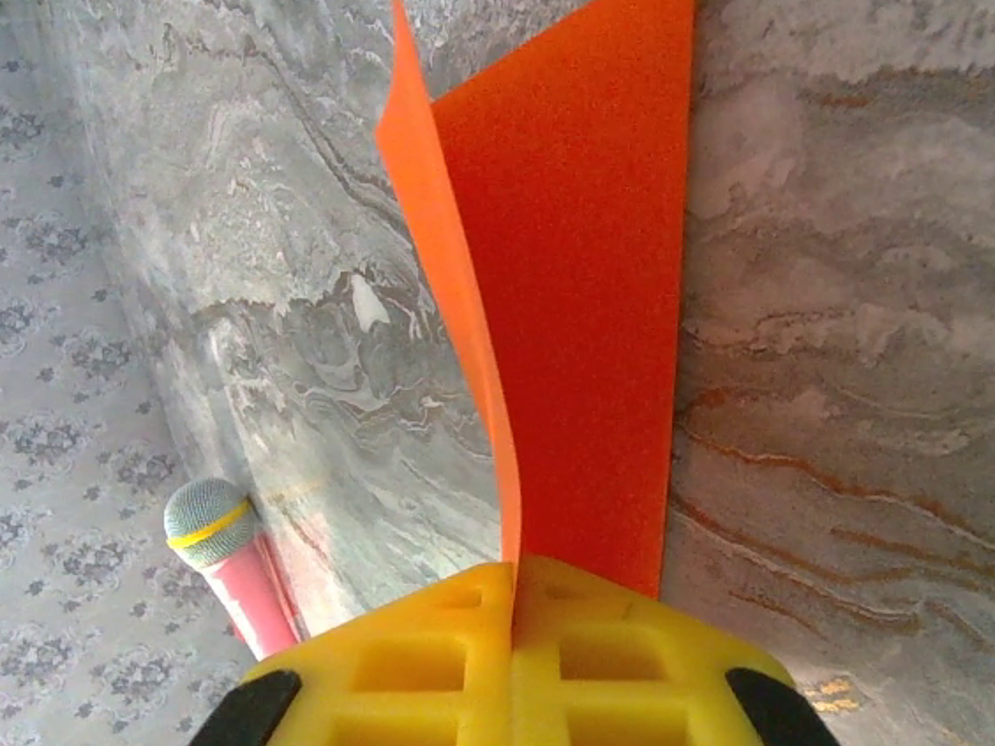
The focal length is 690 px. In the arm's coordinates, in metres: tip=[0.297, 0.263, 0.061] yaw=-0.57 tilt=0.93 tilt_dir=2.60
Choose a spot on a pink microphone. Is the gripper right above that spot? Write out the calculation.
Pink microphone: at (214, 535)
Going straight down, the gripper lands at: (721, 468)
Gap right in the image: about -0.312 m
Gap up in the image: about -0.221 m
Image right, in the arm's axes = (cos(yaw), sin(yaw)) = (cos(-0.57), sin(-0.57)) = (0.842, -0.540)
Image up, in the arm's axes = (-sin(yaw), cos(yaw)) = (0.540, 0.842)
Move = gap right * image right + gap up * image up = -0.312 * (0.842, -0.540) + (-0.221) * (0.540, 0.842) = (-0.382, -0.018) m
New position = tip + move = (0.297, 0.263) + (-0.382, -0.018) = (-0.085, 0.245) m
Length of the move = sqrt((-0.382)^2 + (-0.018)^2) = 0.382 m
Lined up (within 0.02 m)? 0.382 >= 0.02, so no
